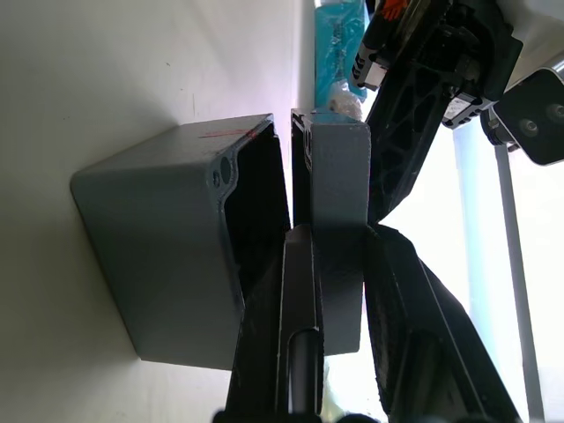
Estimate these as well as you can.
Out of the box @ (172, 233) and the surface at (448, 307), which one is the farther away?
the box @ (172, 233)
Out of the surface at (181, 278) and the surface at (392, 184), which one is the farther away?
the surface at (392, 184)
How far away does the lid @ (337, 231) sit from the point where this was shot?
3.6 inches
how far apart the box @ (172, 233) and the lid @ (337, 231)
1.7 inches
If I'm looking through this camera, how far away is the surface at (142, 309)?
4.0 inches
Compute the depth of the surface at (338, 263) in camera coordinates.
3.8 inches
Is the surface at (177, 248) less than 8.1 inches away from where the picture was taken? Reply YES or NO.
YES
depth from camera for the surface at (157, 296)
3.8 inches
